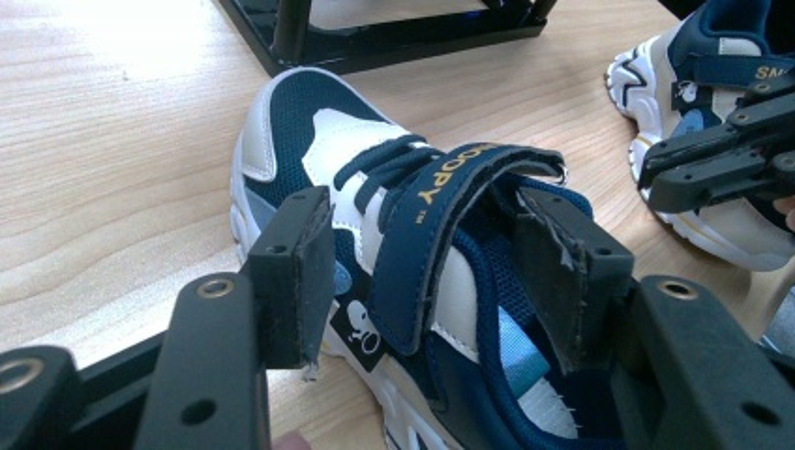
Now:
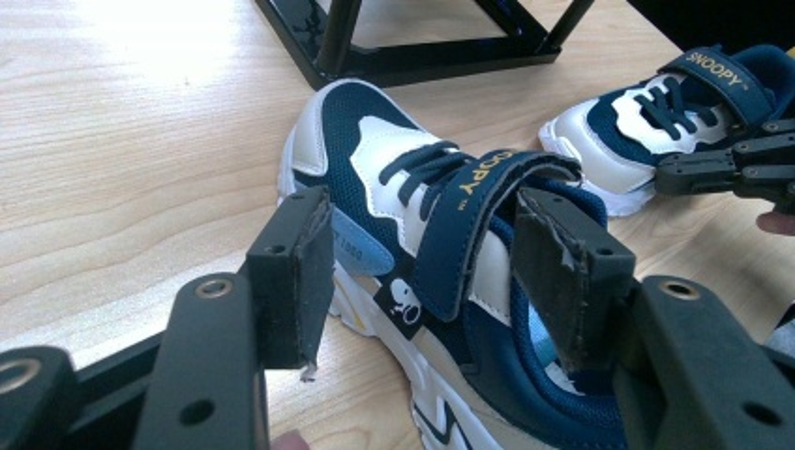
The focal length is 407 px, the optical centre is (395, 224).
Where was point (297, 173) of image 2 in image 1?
[246, 178]
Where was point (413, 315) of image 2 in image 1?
[372, 345]
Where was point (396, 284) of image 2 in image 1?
[353, 306]
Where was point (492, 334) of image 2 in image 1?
[458, 370]
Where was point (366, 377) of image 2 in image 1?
[333, 402]
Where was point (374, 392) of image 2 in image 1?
[342, 418]
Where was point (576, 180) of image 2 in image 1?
[558, 176]
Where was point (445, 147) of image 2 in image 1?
[410, 141]
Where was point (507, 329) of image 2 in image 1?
[474, 364]
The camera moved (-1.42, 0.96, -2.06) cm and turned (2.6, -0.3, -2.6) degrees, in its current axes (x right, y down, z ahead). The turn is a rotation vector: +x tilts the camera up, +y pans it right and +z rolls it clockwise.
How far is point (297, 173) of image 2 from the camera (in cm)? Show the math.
Match in image 1: (246, 178)
Lens distortion: small
Without the rotation = (246, 178) rotated by (-2.6, 0.3, 2.6) degrees = (251, 190)
Disparity in x = 251 − 297 = -46 px
Pixels from centre = 251 − 395 = -144 px
Depth = (focal length × move right − pixels from centre × move ahead) ÷ disparity = (407 × (-1.42) − (-144) × (-2.06)) ÷ (-46) = (-577.94 − 296.64) ÷ (-46) = -874.58 ÷ (-46) = 19.0 cm
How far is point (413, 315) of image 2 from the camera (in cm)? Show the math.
Match in image 1: (372, 345)
Lens distortion: small
Without the rotation = (372, 345) rotated by (-2.6, 0.3, 2.6) degrees = (368, 364)
Disparity in y = 364 − 315 = 49 px
Pixels from centre = 364 − 224 = 140 px
Depth = (focal length × move down − pixels from centre × move ahead) ÷ disparity = (407 × 0.96 − 140 × (-2.06)) ÷ 49 = (390.72 − (-288.4)) ÷ 49 = 679.12 ÷ 49 = 13.9 cm
